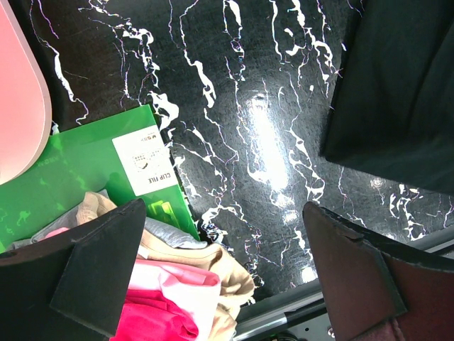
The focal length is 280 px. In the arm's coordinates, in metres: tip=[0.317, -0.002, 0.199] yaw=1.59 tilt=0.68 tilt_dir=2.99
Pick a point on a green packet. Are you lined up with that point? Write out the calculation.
Green packet: at (86, 167)
Spot straight below the gripper: (204, 158)
Offset right in the image: about -0.134 m
Offset up in the image: about -0.009 m
Image right, in the arm's axes = (cos(yaw), sin(yaw)) = (cos(1.59), sin(1.59)) = (-0.019, 1.000)
Image up, in the arm's axes = (-sin(yaw), cos(yaw)) = (-1.000, -0.019)
Move = offset right * image right + offset up * image up = -0.134 * (-0.019, 1.000) + (-0.009) * (-1.000, -0.019) = (0.012, -0.134) m
Goal = tip + move = (0.317, -0.002) + (0.012, -0.134) = (0.329, -0.136) m
Distance to move = sqrt(0.012^2 + (-0.134)^2) = 0.135 m
Lined up (within 0.02 m)? 0.135 >= 0.02, so no
